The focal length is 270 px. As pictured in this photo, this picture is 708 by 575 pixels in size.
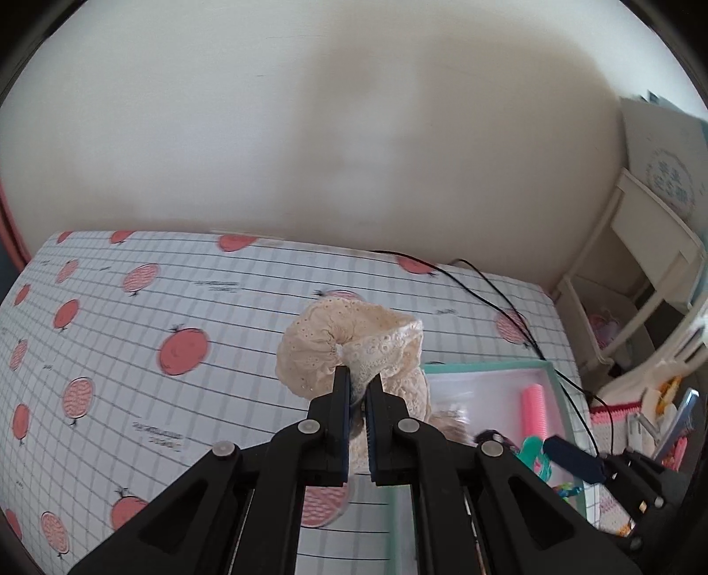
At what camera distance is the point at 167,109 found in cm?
29.5

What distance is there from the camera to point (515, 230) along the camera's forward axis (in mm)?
422

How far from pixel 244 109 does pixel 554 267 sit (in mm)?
654

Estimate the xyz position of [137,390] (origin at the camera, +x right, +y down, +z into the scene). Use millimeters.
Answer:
(-247, 99, 228)

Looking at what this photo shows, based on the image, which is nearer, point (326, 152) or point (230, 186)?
point (326, 152)

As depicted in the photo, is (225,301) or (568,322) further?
(568,322)

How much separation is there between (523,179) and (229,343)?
1.628 feet

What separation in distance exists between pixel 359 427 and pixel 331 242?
16.37 inches

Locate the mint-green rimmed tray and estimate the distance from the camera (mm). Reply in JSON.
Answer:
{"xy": [487, 366], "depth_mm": 276}

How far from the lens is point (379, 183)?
399 mm

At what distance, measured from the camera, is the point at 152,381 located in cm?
24.0

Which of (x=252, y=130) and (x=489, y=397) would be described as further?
(x=252, y=130)

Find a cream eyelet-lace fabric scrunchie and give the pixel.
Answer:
[354, 350]

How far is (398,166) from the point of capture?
37.4 centimetres

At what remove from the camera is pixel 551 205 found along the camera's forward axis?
14.47 inches

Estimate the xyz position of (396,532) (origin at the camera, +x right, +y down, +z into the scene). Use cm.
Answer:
(3.8, 19.6, 17.0)

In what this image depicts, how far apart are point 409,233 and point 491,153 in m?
0.20

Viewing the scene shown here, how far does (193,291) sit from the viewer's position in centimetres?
33.1

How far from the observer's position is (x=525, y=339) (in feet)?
1.11
